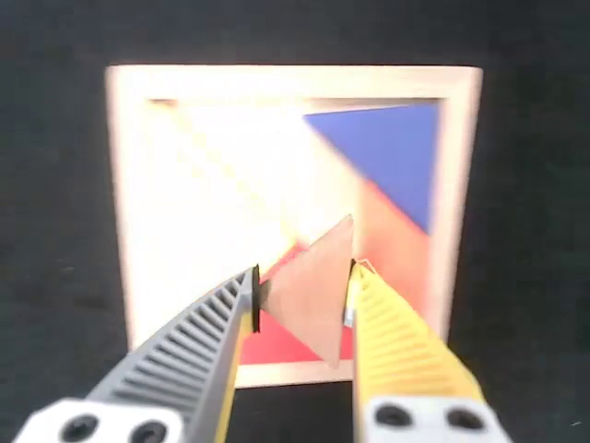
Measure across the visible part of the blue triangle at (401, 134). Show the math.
True span ≈ 3.3 cm
Opposite edges: (364, 176), (429, 104)
Span in the image = sqrt((429 - 364)^2 + (176 - 104)^2) = 97 px
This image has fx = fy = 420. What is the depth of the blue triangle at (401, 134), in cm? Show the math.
Depth = focal length * true span / span in the image = 420 * 3.3 / 97 = 14.3 cm
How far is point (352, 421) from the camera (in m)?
0.176
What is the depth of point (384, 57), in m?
0.143
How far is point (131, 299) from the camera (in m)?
0.157
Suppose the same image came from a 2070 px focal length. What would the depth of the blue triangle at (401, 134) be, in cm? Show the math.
Depth = focal length * true span / span in the image = 2070 * 3.3 / 97 = 70.4 cm
